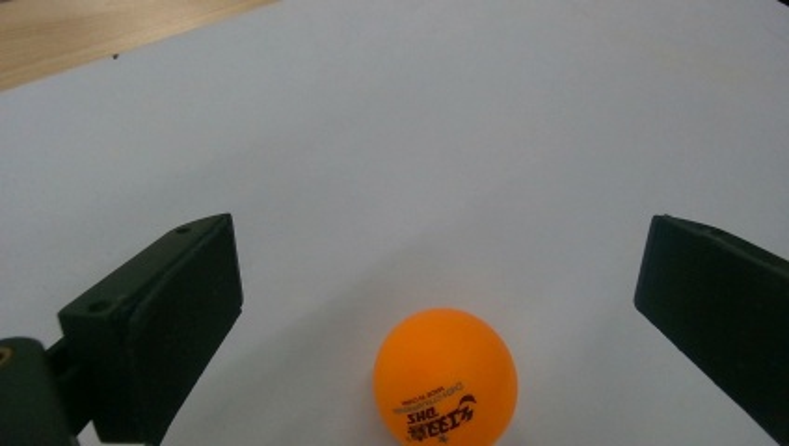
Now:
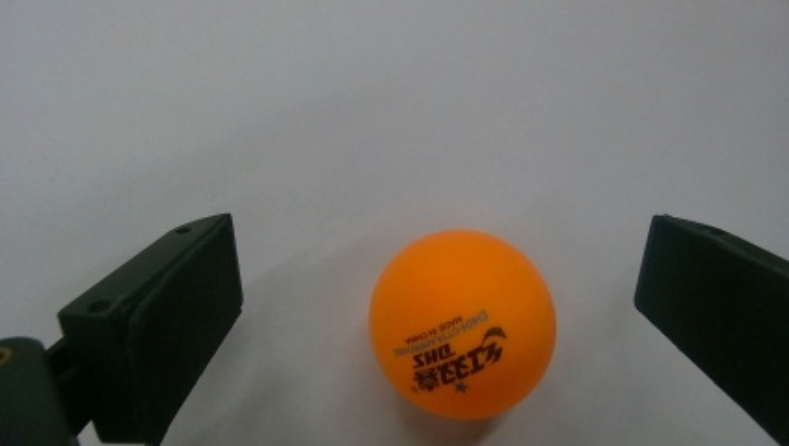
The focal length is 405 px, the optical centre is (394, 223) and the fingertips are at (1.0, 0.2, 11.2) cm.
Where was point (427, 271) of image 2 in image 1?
[418, 348]
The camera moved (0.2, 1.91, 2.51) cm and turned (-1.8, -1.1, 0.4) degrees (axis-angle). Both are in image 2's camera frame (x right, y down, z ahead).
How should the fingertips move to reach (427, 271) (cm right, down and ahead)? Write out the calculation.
Same point in image 1: (418, 348)
Lens distortion: small
Without the rotation = (418, 348) rotated by (1.8, 1.1, -0.4) degrees = (426, 334)
Parallax in y = 334 − 271 = 63 px
Pixels from centre = 334 − 223 = 111 px
Depth = (focal length × move down − pixels from centre × move ahead) ÷ parallax = (405 × 1.91 − 111 × 2.51) ÷ 63 = (773.55 − 278.61) ÷ 63 = 494.94 ÷ 63 = 7.9 cm
Right of the camera = (x − centre x) × depth ÷ focal length = (427 − 394) × 7.9 ÷ 405 = 0.6 cm
Down from the camera = (y − centre y) × depth ÷ focal length = (271 − 223) × 7.9 ÷ 405 = 0.9 cm
From the fingertips = (right, down, depth) − fingertips = (0.6, 0.9, 7.9) − (1.0, 0.2, 11.2) = (-0.4, 0.7, -3.3) cm
Would closing now pinch that exact spot? maybe
